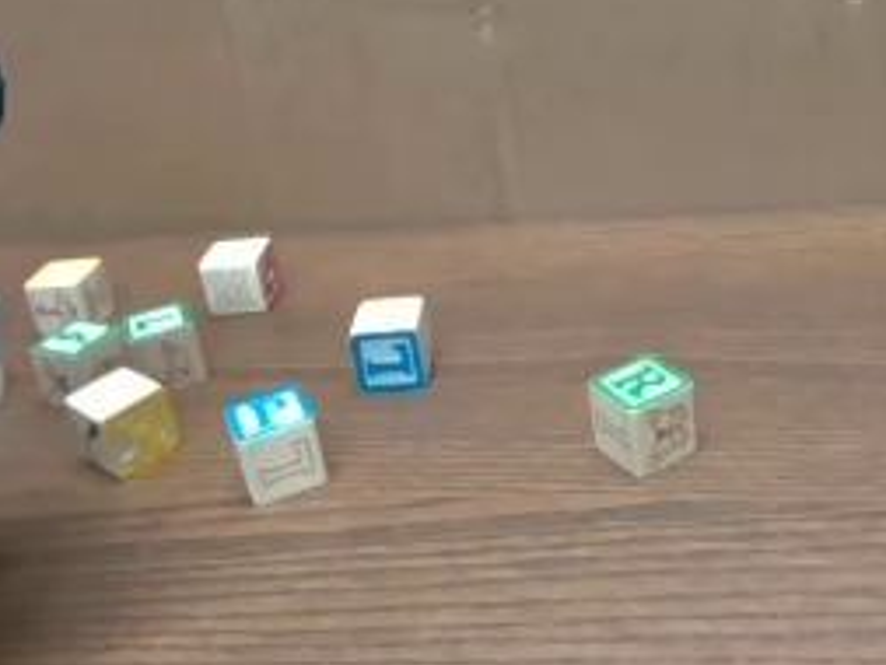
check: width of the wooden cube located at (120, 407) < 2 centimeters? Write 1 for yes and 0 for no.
0
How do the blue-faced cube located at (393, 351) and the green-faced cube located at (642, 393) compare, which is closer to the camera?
The green-faced cube
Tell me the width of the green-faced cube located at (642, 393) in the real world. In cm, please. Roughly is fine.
4 centimeters
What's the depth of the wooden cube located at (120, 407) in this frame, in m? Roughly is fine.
0.46 meters
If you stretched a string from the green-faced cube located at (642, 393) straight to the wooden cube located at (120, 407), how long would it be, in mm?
210 millimeters
